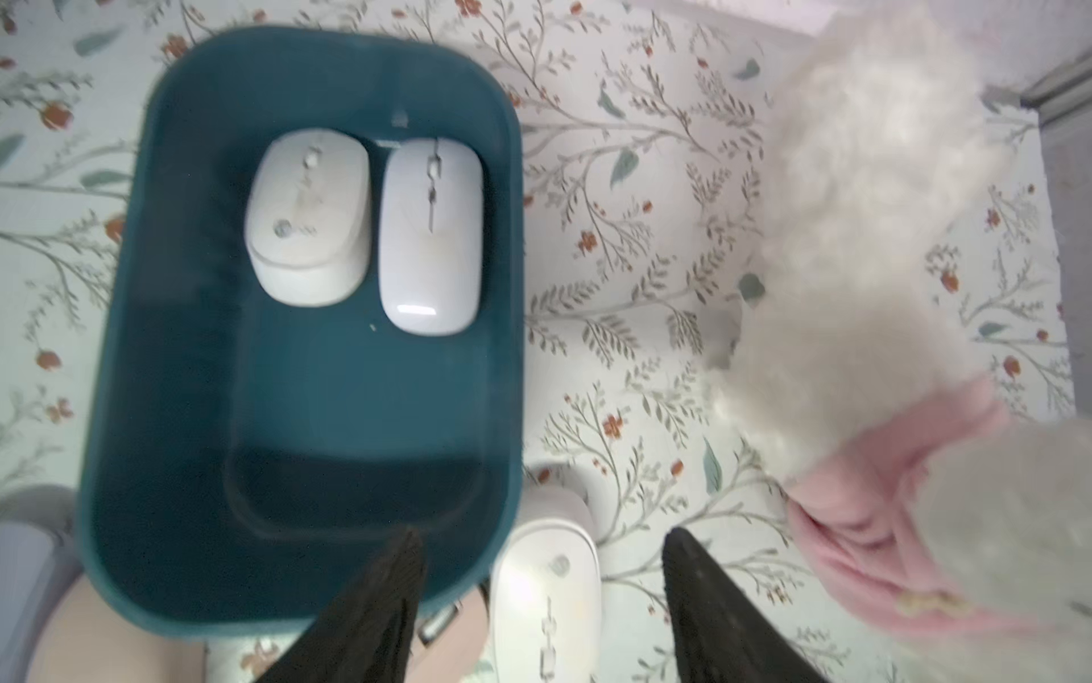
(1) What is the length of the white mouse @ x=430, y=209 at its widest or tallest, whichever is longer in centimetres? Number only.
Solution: 11.1
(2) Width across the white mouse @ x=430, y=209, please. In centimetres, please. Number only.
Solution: 5.7
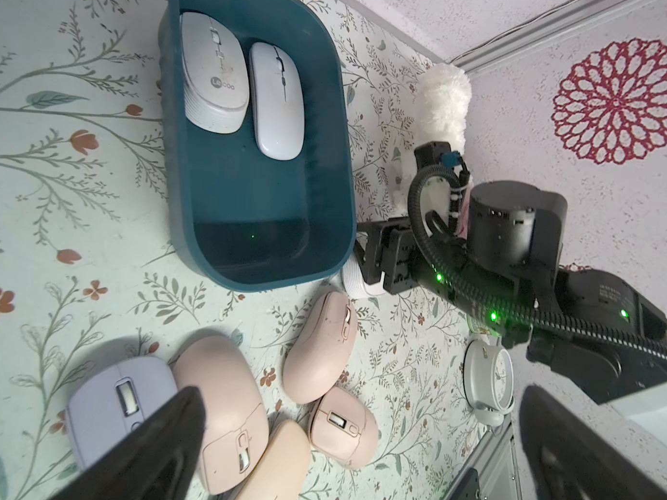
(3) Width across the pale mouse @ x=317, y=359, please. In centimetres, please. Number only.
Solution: 5.5
